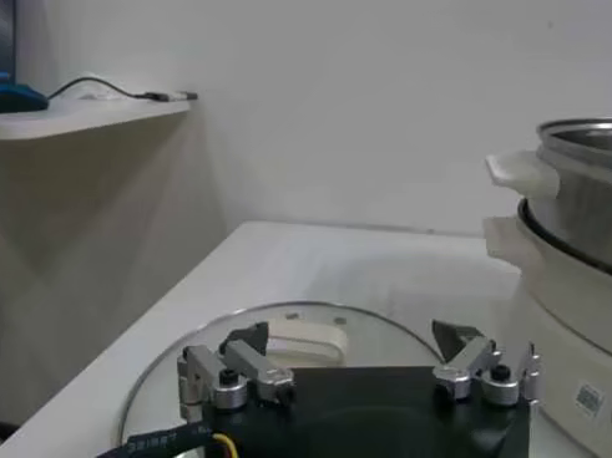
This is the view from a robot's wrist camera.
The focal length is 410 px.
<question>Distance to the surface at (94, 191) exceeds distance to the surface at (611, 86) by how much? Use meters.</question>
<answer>0.273 metres</answer>
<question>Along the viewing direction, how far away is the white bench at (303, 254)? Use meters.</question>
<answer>0.617 metres</answer>
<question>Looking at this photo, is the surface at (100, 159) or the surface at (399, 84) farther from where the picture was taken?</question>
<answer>the surface at (100, 159)</answer>
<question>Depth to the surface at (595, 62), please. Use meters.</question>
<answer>0.539 metres</answer>
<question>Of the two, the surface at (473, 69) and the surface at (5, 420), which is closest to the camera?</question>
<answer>the surface at (473, 69)</answer>
